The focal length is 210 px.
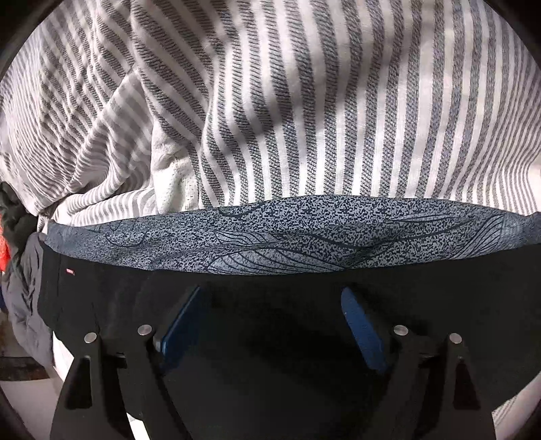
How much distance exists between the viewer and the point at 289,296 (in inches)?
5.16

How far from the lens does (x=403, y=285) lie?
11.4 centimetres

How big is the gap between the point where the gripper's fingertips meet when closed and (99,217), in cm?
23.9

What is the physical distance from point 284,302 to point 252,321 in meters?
0.025

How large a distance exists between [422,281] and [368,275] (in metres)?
0.042

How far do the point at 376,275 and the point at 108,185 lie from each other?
0.294 metres

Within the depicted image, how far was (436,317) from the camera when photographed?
0.314ft

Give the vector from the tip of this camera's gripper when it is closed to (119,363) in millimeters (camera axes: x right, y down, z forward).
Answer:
(-57, 17, -78)

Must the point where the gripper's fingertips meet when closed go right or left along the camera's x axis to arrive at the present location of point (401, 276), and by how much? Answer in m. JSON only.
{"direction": "right", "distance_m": 0.090}

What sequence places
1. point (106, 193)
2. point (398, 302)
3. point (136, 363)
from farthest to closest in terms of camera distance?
point (106, 193) → point (398, 302) → point (136, 363)

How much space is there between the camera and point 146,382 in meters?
0.042

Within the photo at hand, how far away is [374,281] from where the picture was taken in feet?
0.397

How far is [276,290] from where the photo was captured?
135 mm

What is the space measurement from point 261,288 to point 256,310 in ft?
0.051

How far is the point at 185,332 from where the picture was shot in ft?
0.282

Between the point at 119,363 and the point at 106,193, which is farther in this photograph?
the point at 106,193

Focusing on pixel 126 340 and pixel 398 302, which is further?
pixel 398 302

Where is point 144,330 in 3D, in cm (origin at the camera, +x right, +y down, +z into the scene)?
(-5.3, 4.3, 7.0)

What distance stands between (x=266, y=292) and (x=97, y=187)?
26.1 cm

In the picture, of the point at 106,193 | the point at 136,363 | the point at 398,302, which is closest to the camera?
the point at 136,363

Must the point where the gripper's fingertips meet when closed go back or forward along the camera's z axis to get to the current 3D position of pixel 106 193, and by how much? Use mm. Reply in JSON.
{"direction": "forward", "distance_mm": 74}

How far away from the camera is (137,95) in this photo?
0.409 feet

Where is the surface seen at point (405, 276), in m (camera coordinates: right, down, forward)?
(0.093, 0.032, 0.116)

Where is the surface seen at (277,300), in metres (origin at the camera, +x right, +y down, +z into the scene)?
(0.006, 0.047, 0.132)

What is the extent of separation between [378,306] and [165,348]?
120 millimetres

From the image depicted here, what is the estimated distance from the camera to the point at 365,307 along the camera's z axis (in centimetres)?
8.7
